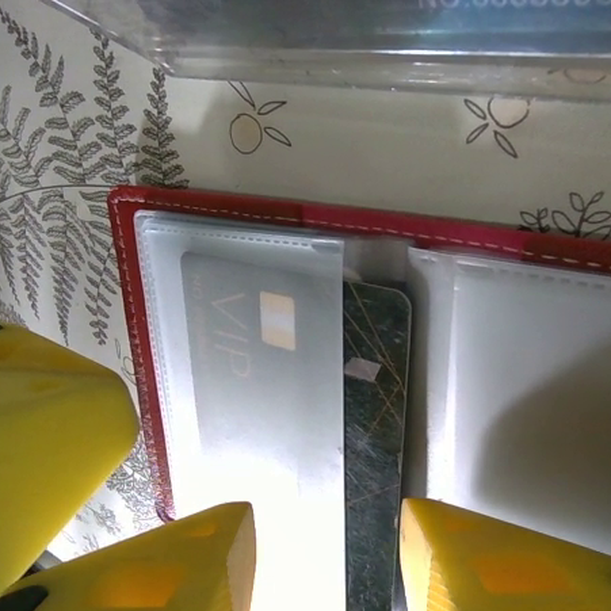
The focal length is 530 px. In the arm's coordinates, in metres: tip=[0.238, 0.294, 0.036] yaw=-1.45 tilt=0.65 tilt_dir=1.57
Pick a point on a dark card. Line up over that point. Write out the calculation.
Dark card: pixel (377, 447)
Going straight down, the gripper lands at: (380, 476)
Gap right in the picture ≈ -0.001 m
Gap up in the picture ≈ 0.006 m
Picture right, in the arm's axes = (cos(yaw), sin(yaw)) = (cos(-1.45), sin(-1.45)) = (0.121, -0.993)
Picture up, in the arm's axes = (-sin(yaw), cos(yaw)) = (0.993, 0.121)
Move = gap right × picture right + gap up × picture up = -0.001 × (0.121, -0.993) + 0.006 × (0.993, 0.121) = (0.006, 0.002) m
Goal = tip + move = (0.238, 0.294) + (0.006, 0.002) = (0.244, 0.296) m
Distance to move = √(0.006² + 0.002²) = 0.006 m
Lined up before moving (within 0.02 m)? 0.006 < 0.02, so yes
